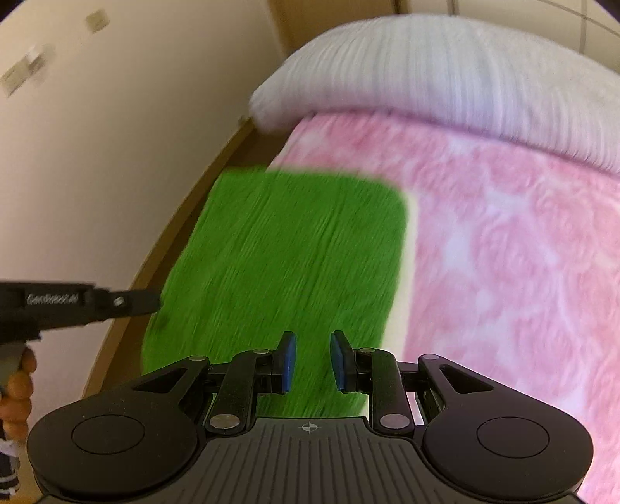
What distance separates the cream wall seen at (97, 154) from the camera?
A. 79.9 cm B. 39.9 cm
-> A
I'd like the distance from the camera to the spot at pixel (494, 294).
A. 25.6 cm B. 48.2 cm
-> A
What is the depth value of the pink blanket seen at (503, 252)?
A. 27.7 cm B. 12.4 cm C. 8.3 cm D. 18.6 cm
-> A
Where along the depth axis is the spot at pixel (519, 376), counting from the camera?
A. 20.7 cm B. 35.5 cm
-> A
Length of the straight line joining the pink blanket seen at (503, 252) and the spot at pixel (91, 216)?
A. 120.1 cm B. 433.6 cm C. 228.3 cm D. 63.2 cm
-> A
